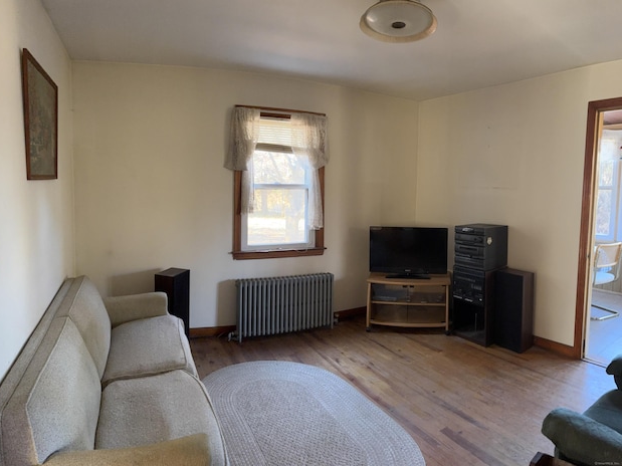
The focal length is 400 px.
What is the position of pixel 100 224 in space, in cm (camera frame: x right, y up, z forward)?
(-183, 7, 343)

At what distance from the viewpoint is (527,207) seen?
12.3ft

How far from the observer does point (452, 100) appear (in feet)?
14.4

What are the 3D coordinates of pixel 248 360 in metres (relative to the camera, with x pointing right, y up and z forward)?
(-0.53, -1.09, 3.38)

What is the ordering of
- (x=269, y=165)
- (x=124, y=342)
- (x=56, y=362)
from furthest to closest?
1. (x=269, y=165)
2. (x=124, y=342)
3. (x=56, y=362)

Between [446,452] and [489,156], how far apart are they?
2.92 metres

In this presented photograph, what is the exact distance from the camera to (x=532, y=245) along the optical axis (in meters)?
3.75

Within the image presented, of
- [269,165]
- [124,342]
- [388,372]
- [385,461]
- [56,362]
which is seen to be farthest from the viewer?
[269,165]

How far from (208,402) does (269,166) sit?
98.5 inches

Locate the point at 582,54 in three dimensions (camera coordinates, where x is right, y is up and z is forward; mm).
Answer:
(2068, 1359, 3029)

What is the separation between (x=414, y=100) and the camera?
15.4ft

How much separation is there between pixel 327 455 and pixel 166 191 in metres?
2.57

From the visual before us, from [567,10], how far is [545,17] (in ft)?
0.40

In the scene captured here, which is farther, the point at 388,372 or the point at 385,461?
the point at 388,372

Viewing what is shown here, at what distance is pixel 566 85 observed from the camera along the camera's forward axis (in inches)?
135

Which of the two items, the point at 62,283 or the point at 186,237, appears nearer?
the point at 62,283

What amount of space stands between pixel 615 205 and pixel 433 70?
158 inches

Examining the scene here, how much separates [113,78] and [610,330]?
5.48 metres

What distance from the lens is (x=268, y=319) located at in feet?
12.7

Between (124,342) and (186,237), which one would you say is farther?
(186,237)

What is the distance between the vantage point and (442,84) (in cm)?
398

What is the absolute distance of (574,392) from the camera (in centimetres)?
290

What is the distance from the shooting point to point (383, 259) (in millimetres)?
4204
